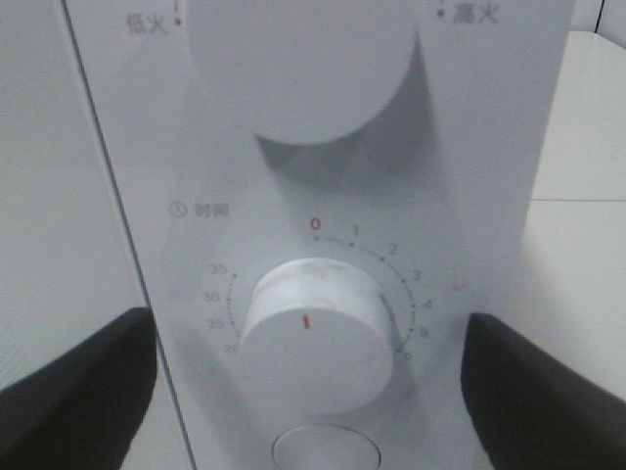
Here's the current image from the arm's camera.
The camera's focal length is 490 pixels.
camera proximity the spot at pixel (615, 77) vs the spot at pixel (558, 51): The spot at pixel (558, 51).
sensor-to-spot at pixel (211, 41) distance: 8 cm.
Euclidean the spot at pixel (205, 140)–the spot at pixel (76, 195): 3 cm.
